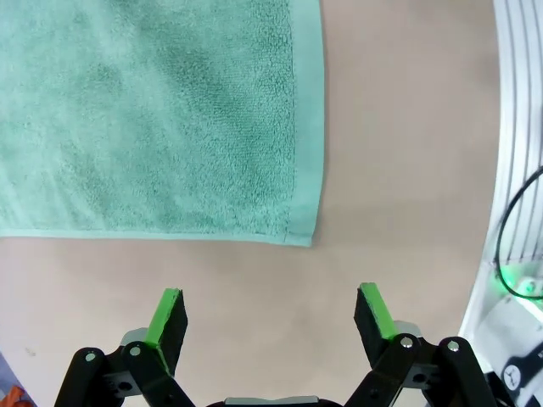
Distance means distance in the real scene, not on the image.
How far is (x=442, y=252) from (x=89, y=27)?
304mm

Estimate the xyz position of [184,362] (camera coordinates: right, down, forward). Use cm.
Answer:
(-8.0, 14.2, 25.4)

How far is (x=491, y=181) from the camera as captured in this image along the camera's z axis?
18.5 centimetres

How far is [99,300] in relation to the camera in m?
0.238

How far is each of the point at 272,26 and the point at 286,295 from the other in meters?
0.184

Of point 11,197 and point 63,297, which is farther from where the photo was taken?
point 63,297

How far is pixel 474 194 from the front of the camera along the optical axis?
0.620 feet

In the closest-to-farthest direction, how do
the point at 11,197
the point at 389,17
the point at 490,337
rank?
the point at 389,17, the point at 11,197, the point at 490,337

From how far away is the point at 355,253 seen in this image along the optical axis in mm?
209

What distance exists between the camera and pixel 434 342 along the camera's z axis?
234 millimetres

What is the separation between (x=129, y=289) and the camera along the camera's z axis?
230 mm

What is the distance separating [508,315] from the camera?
338mm

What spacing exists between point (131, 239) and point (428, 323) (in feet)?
0.826

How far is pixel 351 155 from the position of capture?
187 millimetres

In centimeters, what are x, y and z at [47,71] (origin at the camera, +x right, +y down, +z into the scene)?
(-16.9, -10.4, 17.1)

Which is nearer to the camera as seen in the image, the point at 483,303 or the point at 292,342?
the point at 292,342

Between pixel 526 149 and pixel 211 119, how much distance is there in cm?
40.0
